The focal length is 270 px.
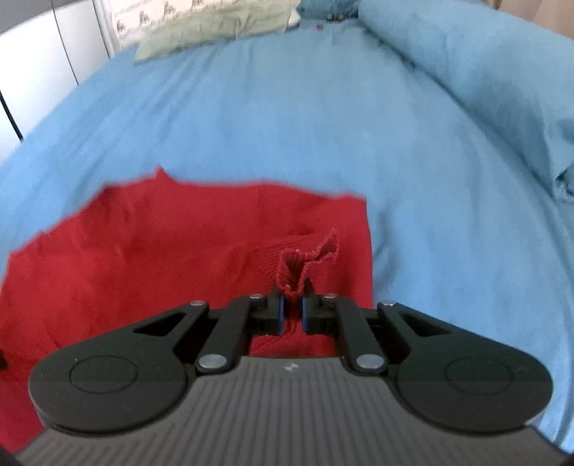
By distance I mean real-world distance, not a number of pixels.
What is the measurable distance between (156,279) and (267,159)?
16.3 centimetres

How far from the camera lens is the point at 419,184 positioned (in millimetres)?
224

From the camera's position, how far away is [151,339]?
61mm

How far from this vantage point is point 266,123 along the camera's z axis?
320 millimetres

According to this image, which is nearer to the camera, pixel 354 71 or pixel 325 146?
pixel 325 146

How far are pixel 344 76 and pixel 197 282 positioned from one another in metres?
0.40

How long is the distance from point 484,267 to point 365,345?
0.16 meters

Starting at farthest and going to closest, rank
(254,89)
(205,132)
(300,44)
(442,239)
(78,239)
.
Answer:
(300,44) → (254,89) → (205,132) → (78,239) → (442,239)

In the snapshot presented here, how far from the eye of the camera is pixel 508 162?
0.22 m

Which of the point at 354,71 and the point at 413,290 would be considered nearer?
the point at 413,290

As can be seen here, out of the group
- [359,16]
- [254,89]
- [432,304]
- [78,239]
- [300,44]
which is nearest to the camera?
[432,304]

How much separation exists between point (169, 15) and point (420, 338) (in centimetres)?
139.5

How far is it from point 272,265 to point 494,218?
0.20 meters

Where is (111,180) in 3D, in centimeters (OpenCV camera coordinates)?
(-23.4, -5.9, 28.6)

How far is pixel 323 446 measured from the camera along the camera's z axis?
1.32 inches

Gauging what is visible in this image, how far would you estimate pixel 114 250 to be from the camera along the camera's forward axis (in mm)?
209

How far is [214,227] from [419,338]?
0.19m

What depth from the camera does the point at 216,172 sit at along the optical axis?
0.27 metres

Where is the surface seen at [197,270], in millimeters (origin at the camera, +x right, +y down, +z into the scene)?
(-67, 32, 179)

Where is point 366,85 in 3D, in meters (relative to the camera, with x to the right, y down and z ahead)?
(0.115, -0.217, 0.363)

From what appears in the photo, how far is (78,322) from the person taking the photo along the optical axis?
16.1 centimetres

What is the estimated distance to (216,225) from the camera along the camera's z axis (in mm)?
220
